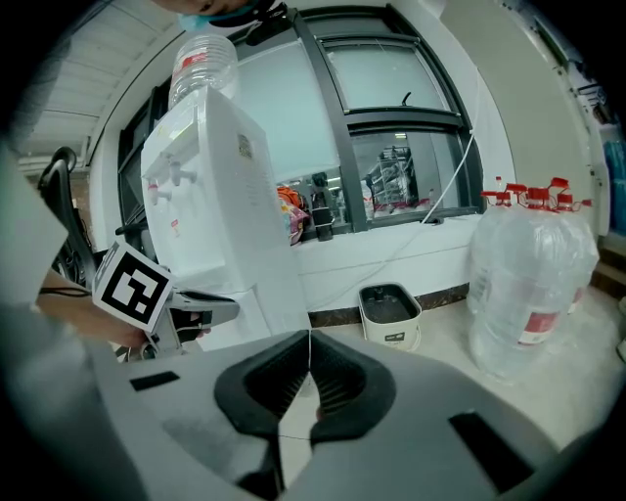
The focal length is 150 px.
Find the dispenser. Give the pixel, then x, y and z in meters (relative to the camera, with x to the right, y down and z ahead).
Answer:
(210, 197), at (-0.173, -0.097, 0.210)

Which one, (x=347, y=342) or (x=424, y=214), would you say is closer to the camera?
(x=347, y=342)

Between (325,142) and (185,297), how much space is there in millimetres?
967

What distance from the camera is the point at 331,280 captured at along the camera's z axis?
58.9 centimetres

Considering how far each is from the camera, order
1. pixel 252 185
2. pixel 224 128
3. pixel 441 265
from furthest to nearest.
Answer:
pixel 441 265
pixel 252 185
pixel 224 128

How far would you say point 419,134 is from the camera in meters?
0.73

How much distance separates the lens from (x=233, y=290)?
25.2cm

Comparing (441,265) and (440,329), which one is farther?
(441,265)

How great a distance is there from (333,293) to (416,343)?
0.36 metres

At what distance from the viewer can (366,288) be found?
1.848 feet

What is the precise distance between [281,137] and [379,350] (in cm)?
106.6

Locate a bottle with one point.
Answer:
(203, 64)

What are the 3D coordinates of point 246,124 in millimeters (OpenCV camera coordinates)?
(-176, -345, 296)

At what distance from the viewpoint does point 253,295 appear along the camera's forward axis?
26.8 centimetres

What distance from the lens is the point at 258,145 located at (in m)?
0.36

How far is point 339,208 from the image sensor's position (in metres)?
0.88

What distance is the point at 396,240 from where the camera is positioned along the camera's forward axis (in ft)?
1.73

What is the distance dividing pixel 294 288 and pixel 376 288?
322 mm

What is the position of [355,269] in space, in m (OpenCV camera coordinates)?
(0.168, 0.060, 0.567)
